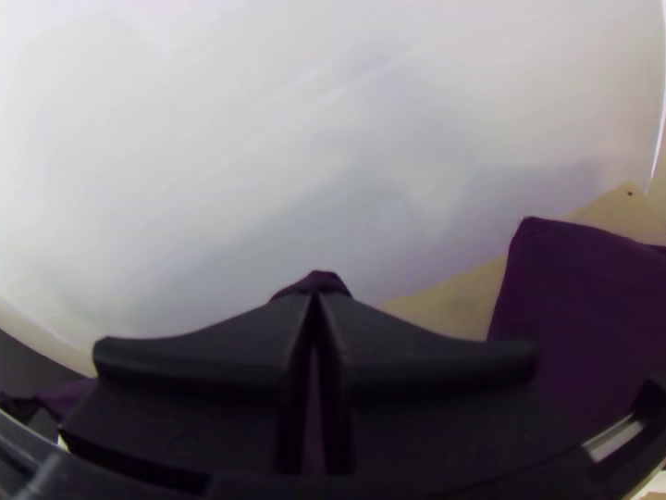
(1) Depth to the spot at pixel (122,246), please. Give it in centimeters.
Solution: 45.9
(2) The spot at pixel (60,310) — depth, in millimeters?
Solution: 630
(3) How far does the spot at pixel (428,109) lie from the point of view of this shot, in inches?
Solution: 13.3
